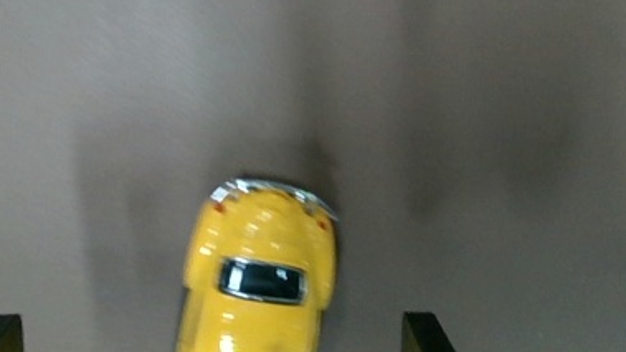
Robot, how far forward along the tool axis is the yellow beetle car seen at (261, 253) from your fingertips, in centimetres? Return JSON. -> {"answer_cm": 1.8}
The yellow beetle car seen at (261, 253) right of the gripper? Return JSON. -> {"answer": true}
